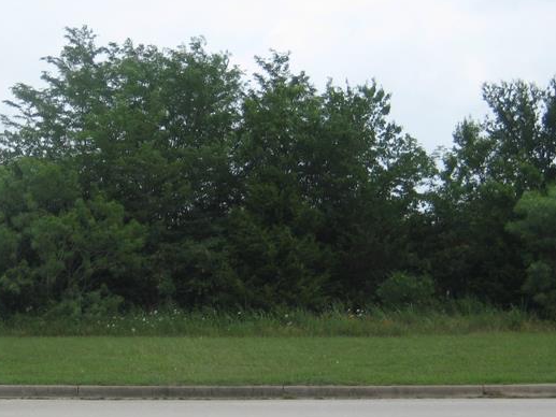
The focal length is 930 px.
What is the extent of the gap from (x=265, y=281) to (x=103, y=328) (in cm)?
1103

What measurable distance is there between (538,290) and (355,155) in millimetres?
10084

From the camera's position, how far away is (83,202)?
3305cm

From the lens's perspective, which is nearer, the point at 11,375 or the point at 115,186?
the point at 11,375

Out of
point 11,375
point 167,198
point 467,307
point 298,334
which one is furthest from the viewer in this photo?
point 167,198

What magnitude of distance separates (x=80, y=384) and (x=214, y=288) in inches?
894

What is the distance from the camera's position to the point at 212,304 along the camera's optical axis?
3717cm

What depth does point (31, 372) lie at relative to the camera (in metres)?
16.8

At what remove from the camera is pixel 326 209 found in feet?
137

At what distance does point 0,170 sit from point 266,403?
819 inches

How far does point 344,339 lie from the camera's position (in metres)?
25.5

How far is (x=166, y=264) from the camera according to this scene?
37.2m

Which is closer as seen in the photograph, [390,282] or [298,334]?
[298,334]

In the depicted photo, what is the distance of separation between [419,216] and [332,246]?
527 cm

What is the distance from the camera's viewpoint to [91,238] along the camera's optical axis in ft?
106

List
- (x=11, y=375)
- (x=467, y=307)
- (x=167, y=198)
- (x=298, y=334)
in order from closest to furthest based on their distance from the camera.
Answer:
(x=11, y=375) < (x=298, y=334) < (x=467, y=307) < (x=167, y=198)

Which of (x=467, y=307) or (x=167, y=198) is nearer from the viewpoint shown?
(x=467, y=307)

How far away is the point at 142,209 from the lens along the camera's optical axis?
3817 centimetres

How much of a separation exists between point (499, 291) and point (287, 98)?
12.6 meters

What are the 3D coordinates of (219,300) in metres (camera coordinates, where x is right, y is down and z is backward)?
(-2.33, 3.69, -37.31)

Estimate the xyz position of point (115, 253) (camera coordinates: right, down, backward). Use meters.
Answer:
(-5.78, 1.58, -32.85)

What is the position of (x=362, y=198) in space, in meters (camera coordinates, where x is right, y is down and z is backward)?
(3.68, -0.43, -41.67)

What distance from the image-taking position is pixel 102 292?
1279 inches
